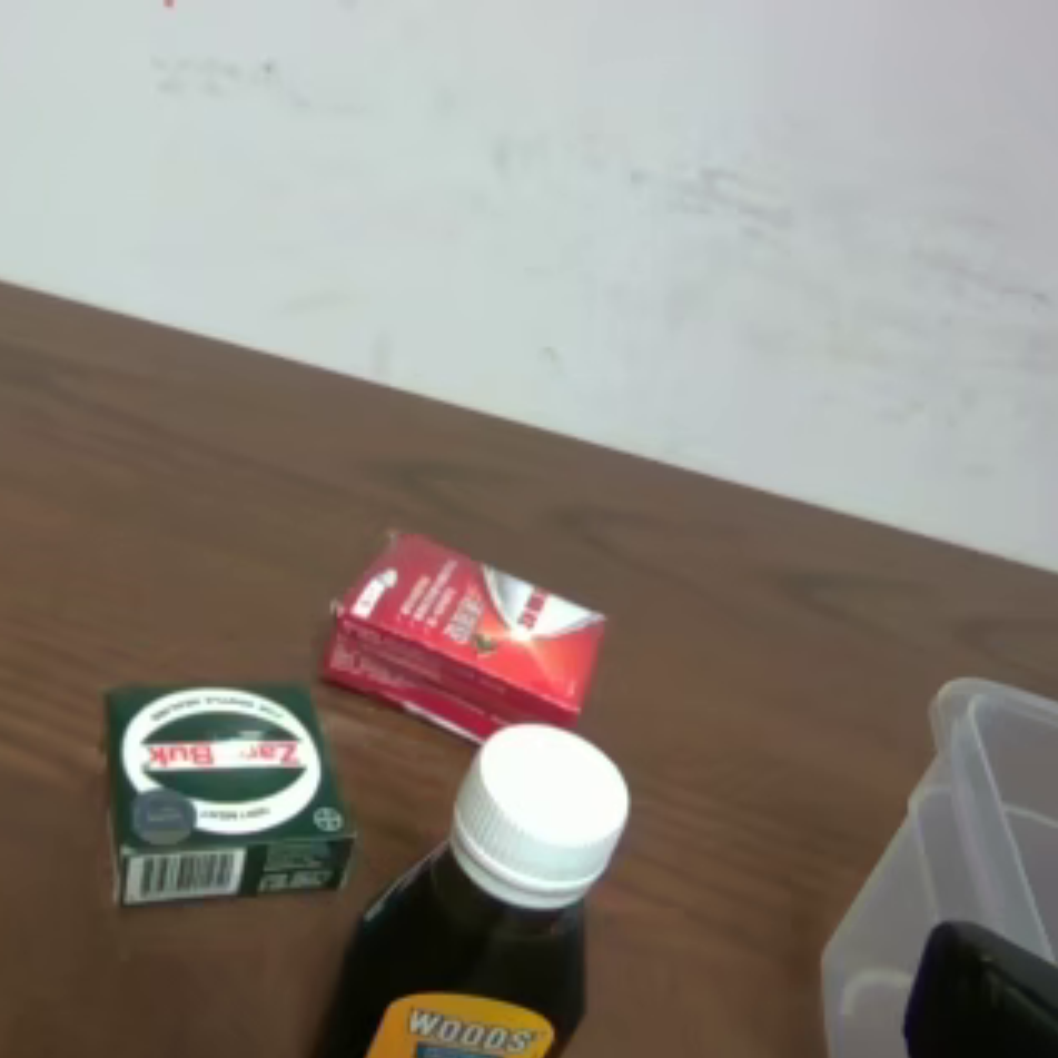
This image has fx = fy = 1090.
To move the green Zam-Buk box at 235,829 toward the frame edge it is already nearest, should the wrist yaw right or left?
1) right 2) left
1
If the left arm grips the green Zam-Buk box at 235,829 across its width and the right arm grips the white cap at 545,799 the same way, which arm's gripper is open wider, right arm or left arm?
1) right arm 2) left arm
2
